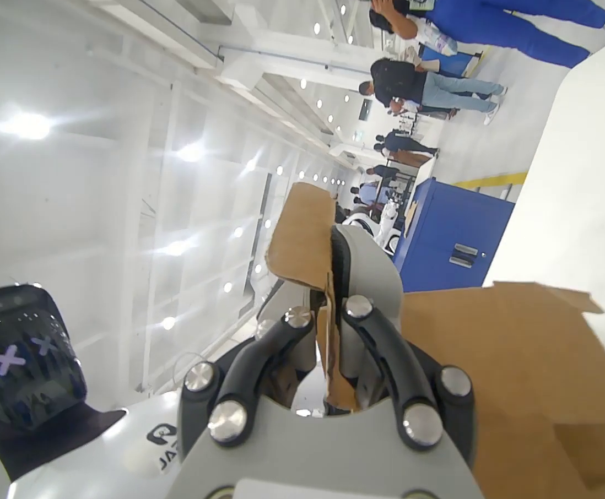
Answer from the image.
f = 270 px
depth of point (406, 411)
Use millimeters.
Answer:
58
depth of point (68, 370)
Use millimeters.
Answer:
406
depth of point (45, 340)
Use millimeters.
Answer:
396
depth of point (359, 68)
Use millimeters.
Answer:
3303
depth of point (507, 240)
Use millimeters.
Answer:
609
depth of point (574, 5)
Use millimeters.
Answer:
1035
